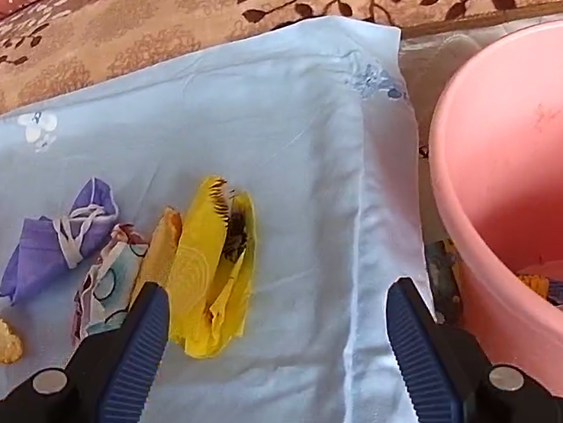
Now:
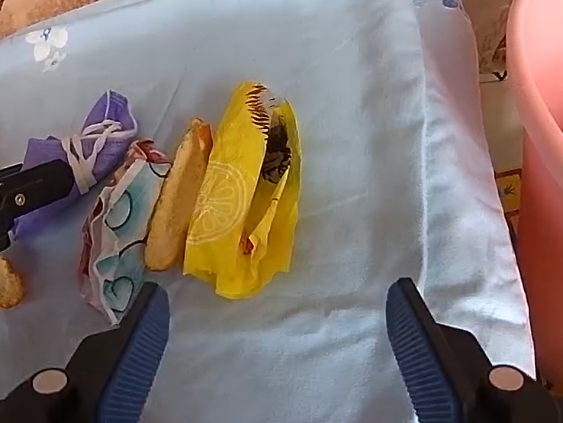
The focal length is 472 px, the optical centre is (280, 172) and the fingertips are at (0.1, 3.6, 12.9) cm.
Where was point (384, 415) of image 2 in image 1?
out of view
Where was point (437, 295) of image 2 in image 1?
[363, 354]
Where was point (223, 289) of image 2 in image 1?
[190, 350]
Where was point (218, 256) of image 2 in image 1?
[185, 323]
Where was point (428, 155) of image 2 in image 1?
[361, 238]
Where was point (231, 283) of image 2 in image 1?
[197, 345]
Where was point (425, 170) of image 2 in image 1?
[357, 251]
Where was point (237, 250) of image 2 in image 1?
[200, 318]
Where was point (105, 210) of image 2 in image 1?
[93, 284]
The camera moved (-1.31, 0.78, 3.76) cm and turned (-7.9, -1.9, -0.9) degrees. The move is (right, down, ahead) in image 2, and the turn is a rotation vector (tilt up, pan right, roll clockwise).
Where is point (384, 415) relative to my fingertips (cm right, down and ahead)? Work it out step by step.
In image 1: out of view, so can't triangulate
Depth ≈ 12.5 cm
Right of the camera ≈ 3.1 cm
Down from the camera ≈ 7.3 cm
From the fingertips = (right, down, depth) - fingertips = (3.1, 7.3, 12.5) - (0.1, 3.6, 12.9) = (3.0, 3.7, -0.4) cm
Between the fingers? no
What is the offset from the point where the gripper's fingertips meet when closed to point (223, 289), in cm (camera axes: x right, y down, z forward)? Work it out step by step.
In image 1: (190, 350)
Lens distortion: too large to triangulate
Depth ≈ 16.6 cm
Right of the camera ≈ -2.1 cm
Down from the camera ≈ 4.3 cm
From the fingertips = (right, down, depth) - fingertips = (-2.1, 4.3, 16.6) - (0.1, 3.6, 12.9) = (-2.2, 0.7, 3.7) cm
Between the fingers? no
